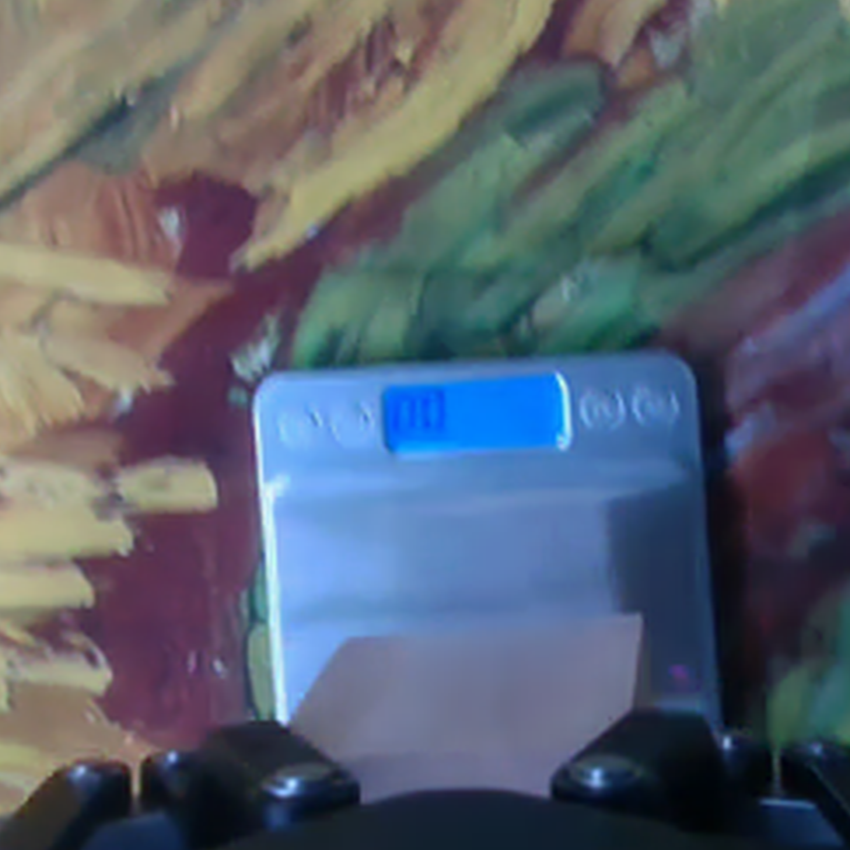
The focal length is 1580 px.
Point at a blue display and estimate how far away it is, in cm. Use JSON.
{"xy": [459, 418], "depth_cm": 35.7}
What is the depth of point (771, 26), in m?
0.358
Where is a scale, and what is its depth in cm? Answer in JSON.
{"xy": [484, 487], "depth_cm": 35.6}
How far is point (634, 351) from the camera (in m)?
0.357
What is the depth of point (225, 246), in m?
0.368
